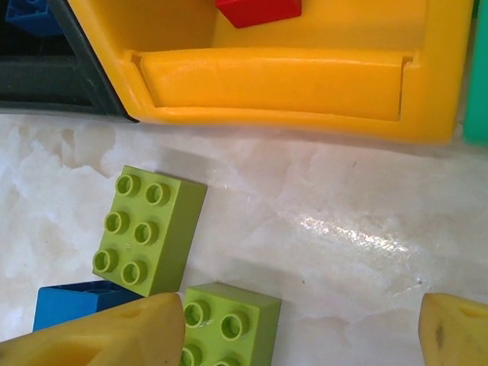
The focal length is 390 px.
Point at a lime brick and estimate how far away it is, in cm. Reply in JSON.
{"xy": [150, 223], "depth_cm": 15.3}
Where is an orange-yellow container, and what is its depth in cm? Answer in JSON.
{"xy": [370, 61], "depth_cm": 10.7}
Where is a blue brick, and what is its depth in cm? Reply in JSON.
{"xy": [66, 303], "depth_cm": 14.7}
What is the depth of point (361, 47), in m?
0.154
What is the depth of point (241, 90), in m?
0.127
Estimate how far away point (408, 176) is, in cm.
14.2
